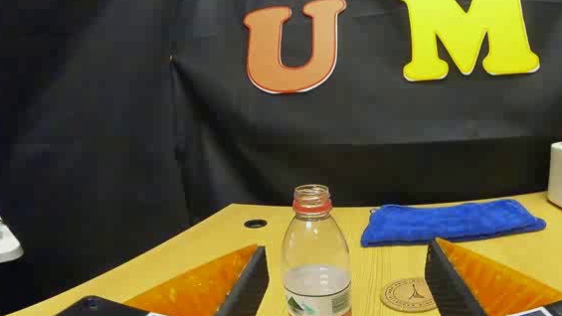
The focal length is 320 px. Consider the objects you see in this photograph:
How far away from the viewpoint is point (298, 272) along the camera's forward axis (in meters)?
0.225

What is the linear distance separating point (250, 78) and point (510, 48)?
67.5 cm

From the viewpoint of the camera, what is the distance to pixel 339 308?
22.9 cm

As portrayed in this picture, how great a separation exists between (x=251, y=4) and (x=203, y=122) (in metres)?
0.426

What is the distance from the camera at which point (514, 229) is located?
428 millimetres

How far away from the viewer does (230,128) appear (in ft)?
2.857

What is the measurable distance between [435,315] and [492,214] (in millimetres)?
320

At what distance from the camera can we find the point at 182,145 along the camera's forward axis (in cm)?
91.3

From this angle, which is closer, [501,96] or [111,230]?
[501,96]

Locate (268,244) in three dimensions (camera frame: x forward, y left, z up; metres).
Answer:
(0.564, 0.029, -0.182)

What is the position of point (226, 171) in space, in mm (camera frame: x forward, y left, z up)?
(925, 163, -48)

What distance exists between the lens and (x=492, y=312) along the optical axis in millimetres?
76

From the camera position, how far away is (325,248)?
223 mm

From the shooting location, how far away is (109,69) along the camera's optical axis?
76.4 cm

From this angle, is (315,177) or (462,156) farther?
(315,177)

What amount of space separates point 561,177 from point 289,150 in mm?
653

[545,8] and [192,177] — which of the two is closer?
[545,8]
